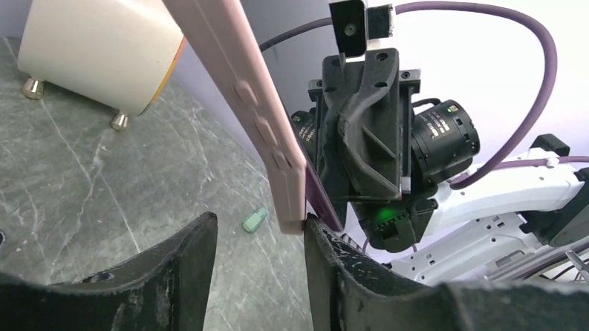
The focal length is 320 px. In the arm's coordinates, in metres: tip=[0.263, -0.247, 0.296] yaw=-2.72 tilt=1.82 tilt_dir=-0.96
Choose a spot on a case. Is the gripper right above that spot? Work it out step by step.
Case: pixel (256, 111)
Going straight down, the gripper lands: below the image
Error right in the image ≈ -0.037 m
Error up in the image ≈ -0.035 m, after correcting for the viewing angle (in raw pixels, the point is above the landing spot)
Image right, in the arm's axes = (cos(yaw), sin(yaw)) = (cos(-2.72), sin(-2.72)) = (-0.912, -0.409)
Image up, in the arm's axes = (-sin(yaw), cos(yaw)) = (0.409, -0.912)
Move = error right · image right + error up · image up = -0.037 · (-0.912, -0.409) + (-0.035) · (0.409, -0.912) = (0.019, 0.047) m
Target = tip + move = (0.263, -0.247) + (0.019, 0.047) = (0.282, -0.200) m
Distance to move = √(0.019² + 0.047²) = 0.051 m
Lined up (within 0.02 m)? 0.051 ≥ 0.02, so no
